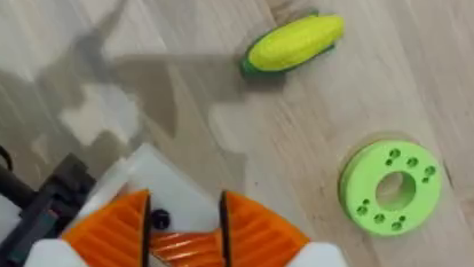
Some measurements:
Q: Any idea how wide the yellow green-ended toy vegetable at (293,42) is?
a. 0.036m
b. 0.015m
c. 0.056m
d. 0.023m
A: a.
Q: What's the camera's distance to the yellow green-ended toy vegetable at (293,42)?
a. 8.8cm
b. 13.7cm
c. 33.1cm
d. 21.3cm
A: c.
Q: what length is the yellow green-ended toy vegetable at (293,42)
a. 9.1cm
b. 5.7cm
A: a.
